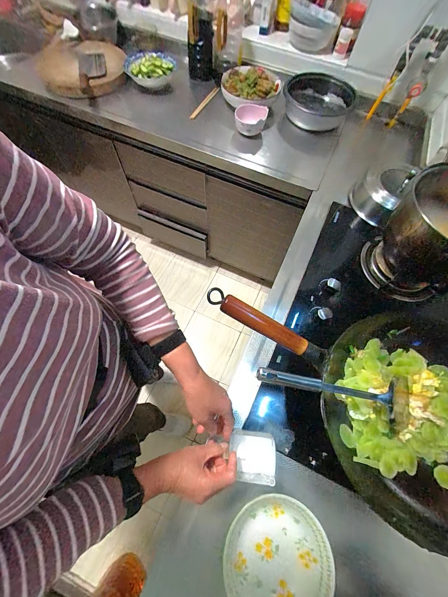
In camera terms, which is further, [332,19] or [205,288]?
[205,288]

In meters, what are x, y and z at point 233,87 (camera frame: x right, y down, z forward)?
(0.035, -0.797, 0.910)

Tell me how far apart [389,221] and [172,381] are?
1.104 metres

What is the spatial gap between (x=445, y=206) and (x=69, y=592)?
173.3 cm

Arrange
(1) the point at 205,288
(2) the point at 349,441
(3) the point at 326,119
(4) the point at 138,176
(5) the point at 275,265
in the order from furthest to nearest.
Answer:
(1) the point at 205,288
(5) the point at 275,265
(4) the point at 138,176
(3) the point at 326,119
(2) the point at 349,441

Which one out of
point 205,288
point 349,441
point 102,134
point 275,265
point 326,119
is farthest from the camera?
point 205,288

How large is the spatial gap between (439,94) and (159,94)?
1054mm

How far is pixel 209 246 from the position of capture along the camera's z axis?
1382mm

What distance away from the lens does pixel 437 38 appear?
0.719 m

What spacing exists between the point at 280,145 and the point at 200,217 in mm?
471

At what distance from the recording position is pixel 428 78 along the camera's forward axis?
0.828 m

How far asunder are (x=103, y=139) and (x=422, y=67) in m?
1.185

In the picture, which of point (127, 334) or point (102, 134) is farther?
point (102, 134)

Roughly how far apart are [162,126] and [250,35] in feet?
2.051

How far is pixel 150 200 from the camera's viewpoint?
48.34 inches

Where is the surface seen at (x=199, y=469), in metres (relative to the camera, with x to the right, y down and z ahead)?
(-0.039, 0.272, 0.384)

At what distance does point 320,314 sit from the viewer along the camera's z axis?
577mm

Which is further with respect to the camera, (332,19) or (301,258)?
(301,258)

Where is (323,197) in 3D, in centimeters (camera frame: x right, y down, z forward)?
(46.5, -47.4, 113.3)

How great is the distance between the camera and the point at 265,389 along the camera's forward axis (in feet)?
1.711

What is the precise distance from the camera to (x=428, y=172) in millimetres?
538

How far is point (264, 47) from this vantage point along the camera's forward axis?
3.285 feet

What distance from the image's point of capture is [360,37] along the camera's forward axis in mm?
877
